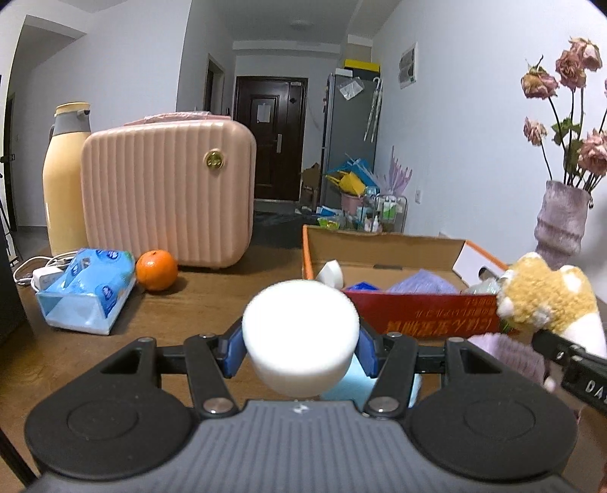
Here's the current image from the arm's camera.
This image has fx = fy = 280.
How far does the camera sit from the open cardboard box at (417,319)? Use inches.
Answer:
11.3 inches.
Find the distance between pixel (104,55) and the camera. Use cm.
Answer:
182.7 centimetres.
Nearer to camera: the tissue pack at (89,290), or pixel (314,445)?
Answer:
Pixel (314,445).
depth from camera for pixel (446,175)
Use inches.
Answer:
54.7 inches.
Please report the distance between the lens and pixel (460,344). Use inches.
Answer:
3.5 inches.
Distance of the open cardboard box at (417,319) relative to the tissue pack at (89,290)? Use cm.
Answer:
36.3 centimetres.
